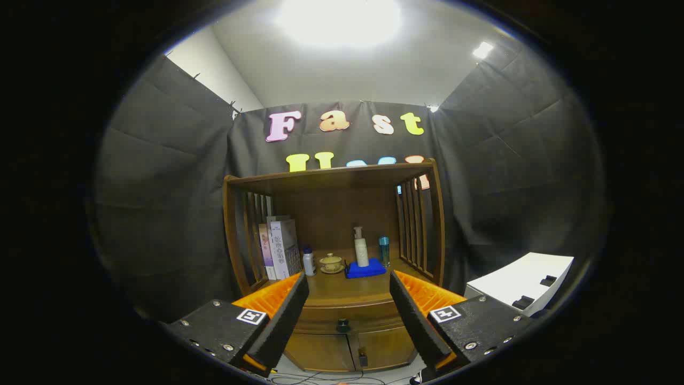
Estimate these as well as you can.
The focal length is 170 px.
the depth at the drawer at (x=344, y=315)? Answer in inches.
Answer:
14 inches
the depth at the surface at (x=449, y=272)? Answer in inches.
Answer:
40 inches
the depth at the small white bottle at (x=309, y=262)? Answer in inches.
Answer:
22 inches
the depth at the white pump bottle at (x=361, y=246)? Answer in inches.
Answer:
25 inches
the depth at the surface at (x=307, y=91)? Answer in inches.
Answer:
92 inches
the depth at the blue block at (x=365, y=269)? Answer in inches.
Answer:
22 inches
